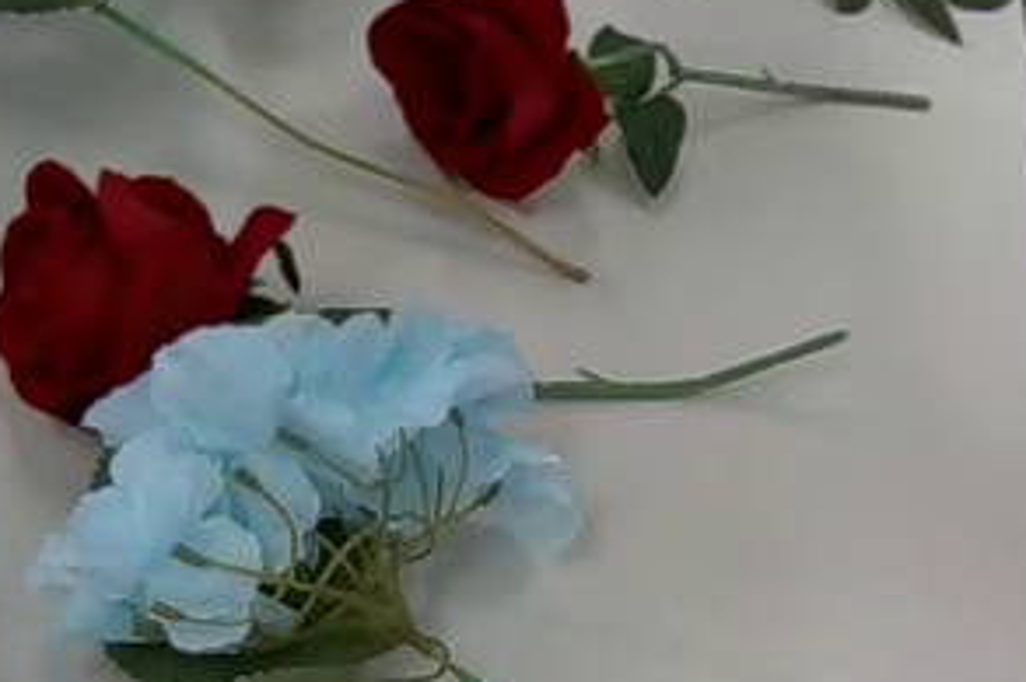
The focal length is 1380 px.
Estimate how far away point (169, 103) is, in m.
0.51
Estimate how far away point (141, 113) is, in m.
0.51
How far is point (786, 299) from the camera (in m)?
0.59
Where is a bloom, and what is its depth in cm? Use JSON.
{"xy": [491, 85], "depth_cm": 50.3}
